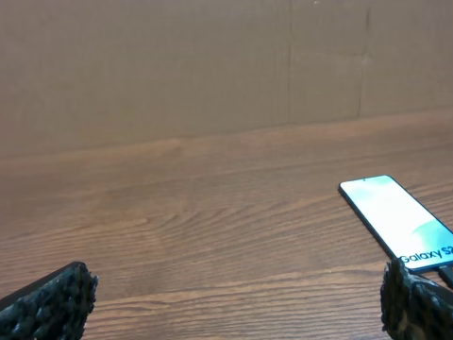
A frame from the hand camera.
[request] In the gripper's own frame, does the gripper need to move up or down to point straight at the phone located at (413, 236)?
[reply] Move down.
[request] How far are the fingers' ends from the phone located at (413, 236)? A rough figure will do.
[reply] I estimate 29 centimeters.
